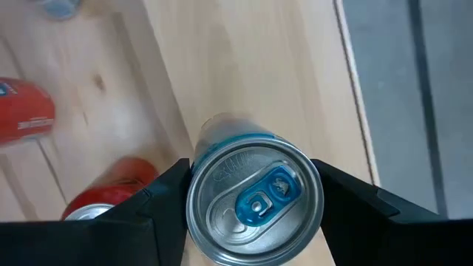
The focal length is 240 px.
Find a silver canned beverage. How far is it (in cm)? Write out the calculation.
Position in the image: (255, 196)
Edges: (191, 183), (322, 205)
Size in the image = √((322 − 191)² + (205 − 183)²) = 133 px
Actual size ≈ 5.0 cm
Depth = focal length × actual size / size in the image = 240 × 5.0 / 133 = 9.0 cm
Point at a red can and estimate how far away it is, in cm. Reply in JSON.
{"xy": [131, 173], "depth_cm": 23.2}
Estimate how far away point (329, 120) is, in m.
0.280
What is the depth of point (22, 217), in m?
0.269
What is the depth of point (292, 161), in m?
0.091
